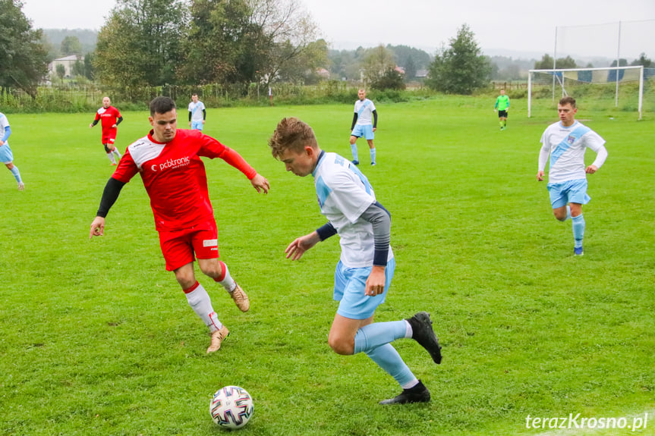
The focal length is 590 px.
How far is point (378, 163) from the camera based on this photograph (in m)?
17.0

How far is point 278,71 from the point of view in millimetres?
63875

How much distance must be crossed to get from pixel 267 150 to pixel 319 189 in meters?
16.6

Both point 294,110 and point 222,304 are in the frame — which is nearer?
point 222,304

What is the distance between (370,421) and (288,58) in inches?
2503

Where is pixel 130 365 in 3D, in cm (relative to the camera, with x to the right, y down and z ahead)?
(-167, 125, 503)

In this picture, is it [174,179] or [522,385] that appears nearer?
[522,385]

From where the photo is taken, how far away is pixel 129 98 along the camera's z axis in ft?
165

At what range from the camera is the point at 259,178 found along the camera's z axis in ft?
16.9

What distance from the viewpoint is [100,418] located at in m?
4.16

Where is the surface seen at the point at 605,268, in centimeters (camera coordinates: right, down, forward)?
(347, 63, 741)

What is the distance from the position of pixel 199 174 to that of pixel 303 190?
7.74 metres

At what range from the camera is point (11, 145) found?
22.2 m

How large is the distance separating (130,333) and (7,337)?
115cm

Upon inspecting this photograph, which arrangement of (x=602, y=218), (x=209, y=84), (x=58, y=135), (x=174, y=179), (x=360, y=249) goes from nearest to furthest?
(x=360, y=249), (x=174, y=179), (x=602, y=218), (x=58, y=135), (x=209, y=84)

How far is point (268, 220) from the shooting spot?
1051 cm

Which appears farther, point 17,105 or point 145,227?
point 17,105

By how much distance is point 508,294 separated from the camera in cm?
652

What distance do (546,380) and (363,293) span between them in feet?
5.60

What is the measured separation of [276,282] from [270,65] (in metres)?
57.5

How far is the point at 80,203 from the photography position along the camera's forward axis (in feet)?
40.1

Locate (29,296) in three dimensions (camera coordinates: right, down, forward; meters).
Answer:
(-3.38, 0.90, 6.75)

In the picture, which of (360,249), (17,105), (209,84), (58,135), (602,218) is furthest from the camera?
(209,84)
